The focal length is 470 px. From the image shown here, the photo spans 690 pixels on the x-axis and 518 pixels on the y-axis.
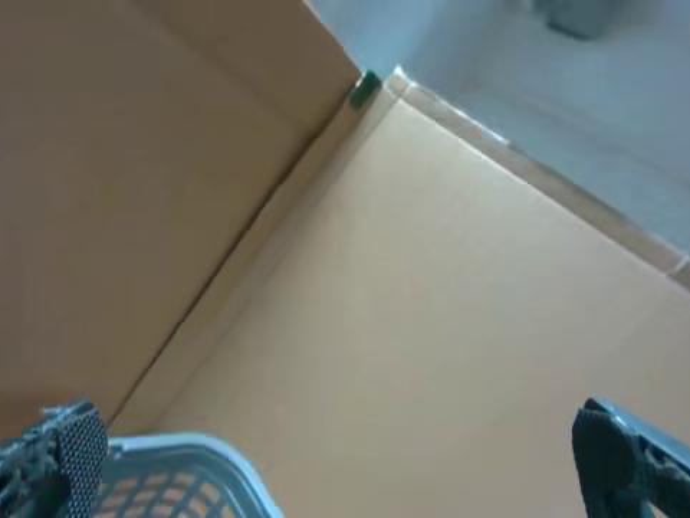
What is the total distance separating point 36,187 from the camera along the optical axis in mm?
514

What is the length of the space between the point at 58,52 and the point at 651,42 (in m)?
2.365

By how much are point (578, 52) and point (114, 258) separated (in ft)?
7.538

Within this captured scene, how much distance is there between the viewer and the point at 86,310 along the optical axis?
647mm

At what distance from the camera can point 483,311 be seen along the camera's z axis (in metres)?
0.670

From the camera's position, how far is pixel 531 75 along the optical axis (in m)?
2.262

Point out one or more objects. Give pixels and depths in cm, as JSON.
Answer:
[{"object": "brown cardboard wall", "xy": [460, 288], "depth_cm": 69.0}]

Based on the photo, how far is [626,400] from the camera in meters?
0.573

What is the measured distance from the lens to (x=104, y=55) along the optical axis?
1.627 feet

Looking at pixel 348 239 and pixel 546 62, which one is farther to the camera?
pixel 546 62

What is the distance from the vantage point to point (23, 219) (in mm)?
521

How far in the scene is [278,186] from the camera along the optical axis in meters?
0.775

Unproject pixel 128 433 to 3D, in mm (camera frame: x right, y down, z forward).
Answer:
(-404, 326, 864)

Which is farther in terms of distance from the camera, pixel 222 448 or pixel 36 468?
pixel 222 448

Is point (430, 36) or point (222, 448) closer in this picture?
point (222, 448)

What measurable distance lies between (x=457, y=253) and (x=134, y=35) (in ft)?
1.651

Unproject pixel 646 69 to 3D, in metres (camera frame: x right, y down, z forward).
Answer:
(1.308, -0.821, 2.010)

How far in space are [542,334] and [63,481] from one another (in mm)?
636
